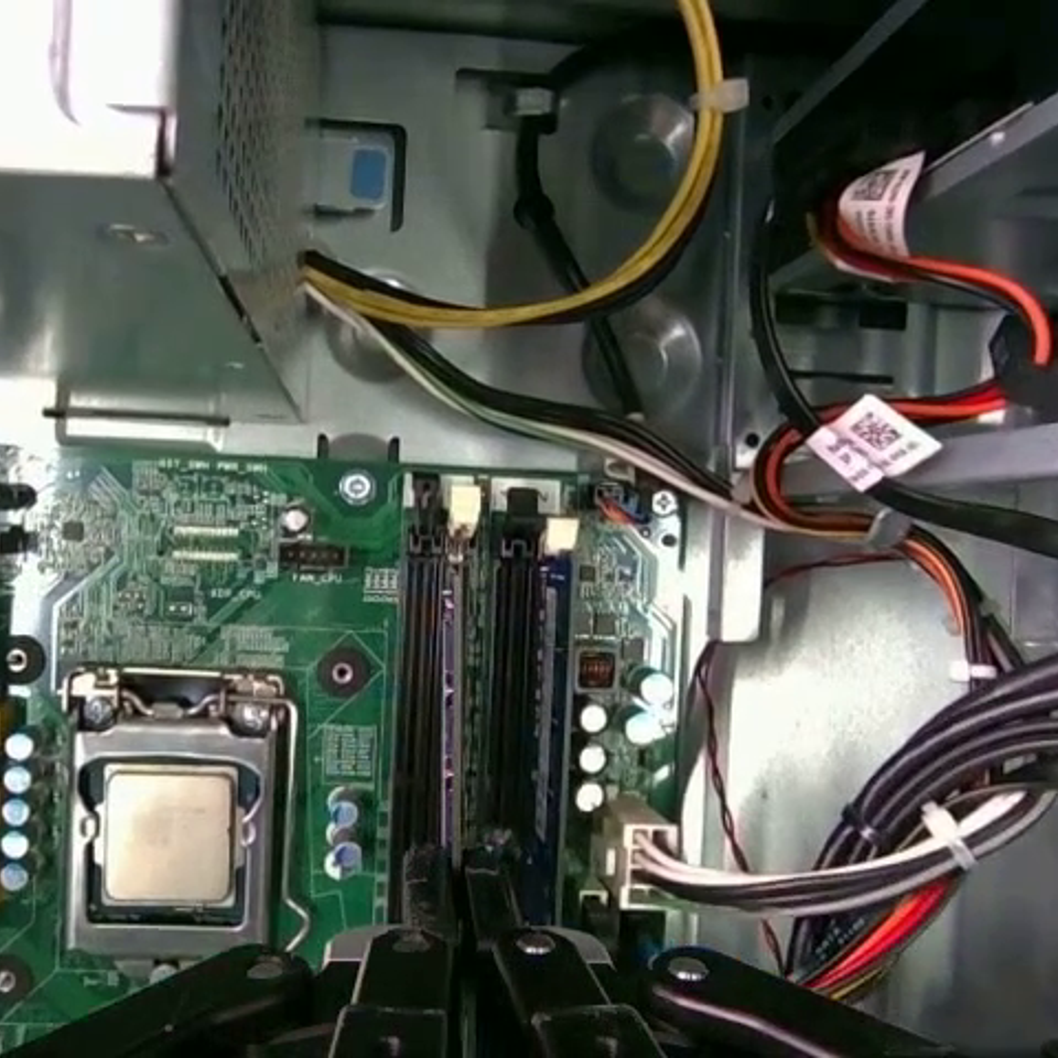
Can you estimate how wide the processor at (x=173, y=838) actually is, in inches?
Around 1.2 inches across.
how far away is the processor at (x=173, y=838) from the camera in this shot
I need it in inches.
7.8 inches.
